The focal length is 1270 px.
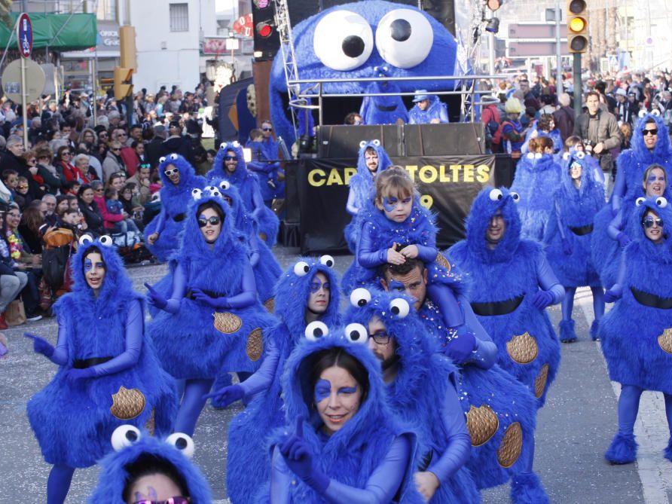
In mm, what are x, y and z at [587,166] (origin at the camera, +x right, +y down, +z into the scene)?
(2226, -754, 11263)

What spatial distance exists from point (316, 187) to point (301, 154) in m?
1.22

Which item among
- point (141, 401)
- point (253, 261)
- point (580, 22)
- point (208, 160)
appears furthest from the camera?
point (208, 160)

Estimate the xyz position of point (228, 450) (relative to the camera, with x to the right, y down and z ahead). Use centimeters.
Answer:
(-47, 88, 561)

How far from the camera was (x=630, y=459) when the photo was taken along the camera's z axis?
295 inches

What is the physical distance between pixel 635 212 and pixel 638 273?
37 centimetres

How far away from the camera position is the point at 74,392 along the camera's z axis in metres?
6.42

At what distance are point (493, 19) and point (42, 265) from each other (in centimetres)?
759

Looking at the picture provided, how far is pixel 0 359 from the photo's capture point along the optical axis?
1144 cm

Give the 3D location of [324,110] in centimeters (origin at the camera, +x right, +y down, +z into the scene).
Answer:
(-18, -220, 1975)

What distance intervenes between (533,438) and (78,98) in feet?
90.5

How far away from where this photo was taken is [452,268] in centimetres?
560

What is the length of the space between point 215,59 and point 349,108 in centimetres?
5173

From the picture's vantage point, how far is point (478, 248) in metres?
7.12

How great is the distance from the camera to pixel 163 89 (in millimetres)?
44715

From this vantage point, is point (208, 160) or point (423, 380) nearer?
point (423, 380)

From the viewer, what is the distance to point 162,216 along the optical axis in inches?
464

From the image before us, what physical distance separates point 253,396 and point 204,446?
1827mm

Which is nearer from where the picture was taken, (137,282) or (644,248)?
(644,248)

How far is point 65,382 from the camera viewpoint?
643 cm

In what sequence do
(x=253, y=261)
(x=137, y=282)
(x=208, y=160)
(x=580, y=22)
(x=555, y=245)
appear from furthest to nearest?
(x=208, y=160) > (x=580, y=22) > (x=137, y=282) > (x=555, y=245) > (x=253, y=261)

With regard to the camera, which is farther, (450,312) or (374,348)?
(450,312)

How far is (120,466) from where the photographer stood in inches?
134
